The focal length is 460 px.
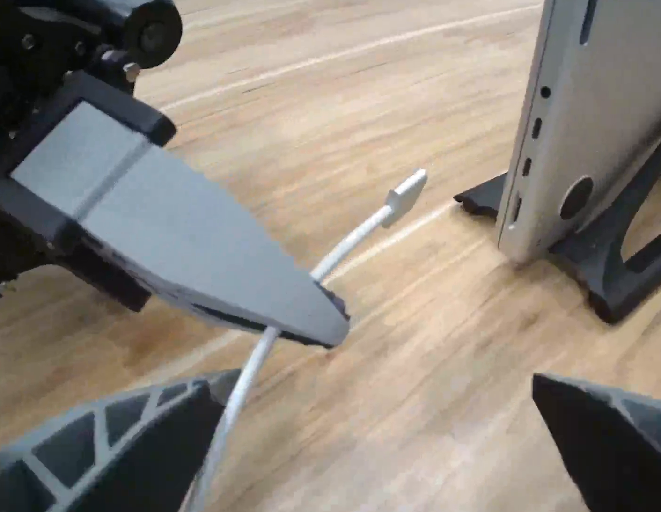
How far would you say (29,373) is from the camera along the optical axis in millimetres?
165

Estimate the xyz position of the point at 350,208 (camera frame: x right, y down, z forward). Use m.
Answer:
(0.009, -0.024, 0.227)

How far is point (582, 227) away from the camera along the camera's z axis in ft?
0.608

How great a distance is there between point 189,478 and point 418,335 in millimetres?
103

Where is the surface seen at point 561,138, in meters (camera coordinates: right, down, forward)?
(0.073, -0.038, 0.136)

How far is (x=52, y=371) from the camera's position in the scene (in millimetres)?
166

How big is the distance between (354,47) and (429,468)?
0.355 metres

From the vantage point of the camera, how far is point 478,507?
0.411ft

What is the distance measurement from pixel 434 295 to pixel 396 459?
7.1 cm

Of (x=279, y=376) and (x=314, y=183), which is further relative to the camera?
(x=314, y=183)

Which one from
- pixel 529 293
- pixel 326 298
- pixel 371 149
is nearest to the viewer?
pixel 326 298

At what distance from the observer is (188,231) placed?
10.3 cm

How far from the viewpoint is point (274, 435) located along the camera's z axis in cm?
14.6

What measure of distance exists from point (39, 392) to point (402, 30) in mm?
411

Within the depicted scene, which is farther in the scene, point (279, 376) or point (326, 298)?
point (279, 376)

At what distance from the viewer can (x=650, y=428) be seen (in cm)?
7.0

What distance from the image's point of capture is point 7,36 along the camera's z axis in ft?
0.335
